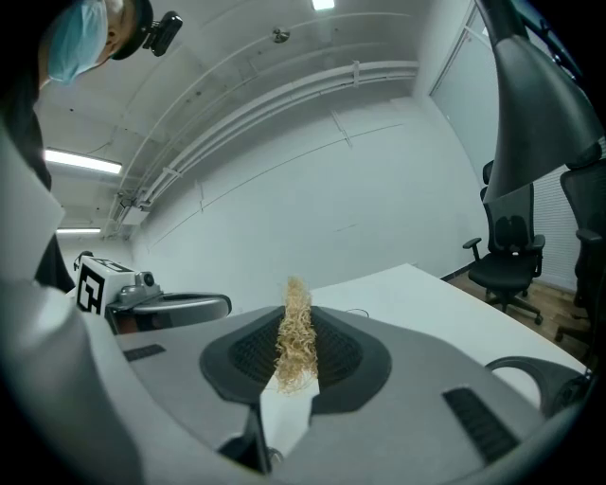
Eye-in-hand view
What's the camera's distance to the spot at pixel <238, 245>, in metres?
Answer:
1.981m
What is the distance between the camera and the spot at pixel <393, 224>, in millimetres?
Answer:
1503mm
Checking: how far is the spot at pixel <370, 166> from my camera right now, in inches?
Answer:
60.2in
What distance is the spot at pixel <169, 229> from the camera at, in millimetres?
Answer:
2399mm
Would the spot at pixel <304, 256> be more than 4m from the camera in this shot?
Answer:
no
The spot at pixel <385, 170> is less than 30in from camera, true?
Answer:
no
